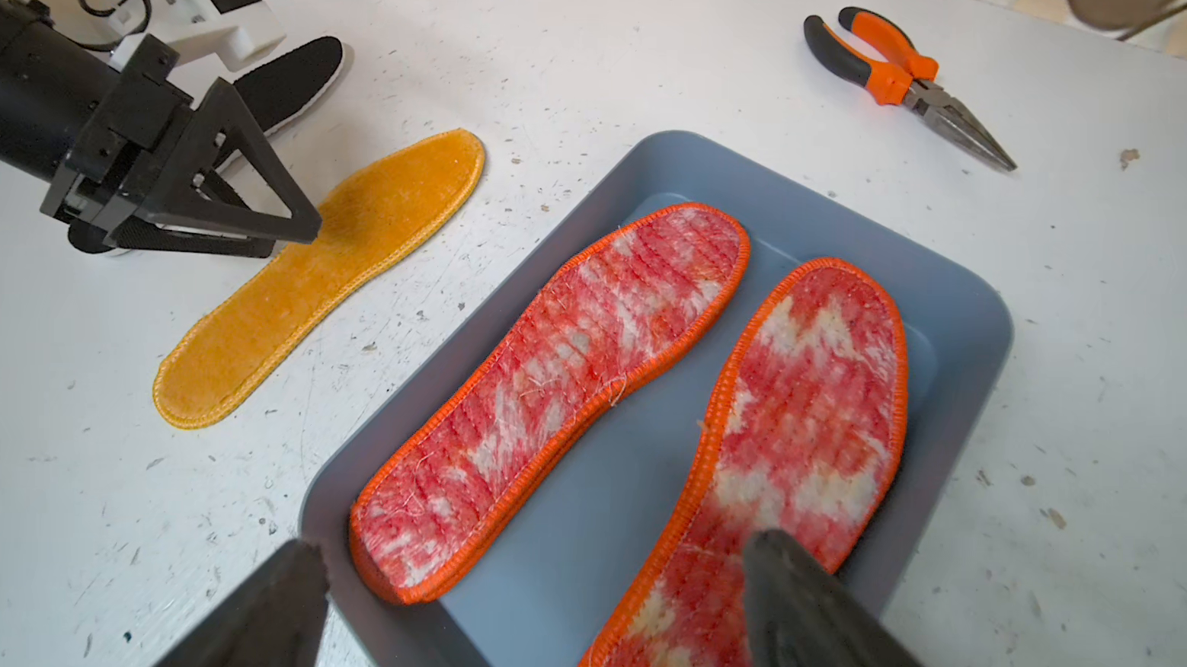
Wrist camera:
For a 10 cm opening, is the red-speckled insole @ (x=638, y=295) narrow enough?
Yes.
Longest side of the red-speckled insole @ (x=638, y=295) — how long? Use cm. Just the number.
24.2
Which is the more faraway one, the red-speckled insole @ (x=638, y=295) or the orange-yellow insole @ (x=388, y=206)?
orange-yellow insole
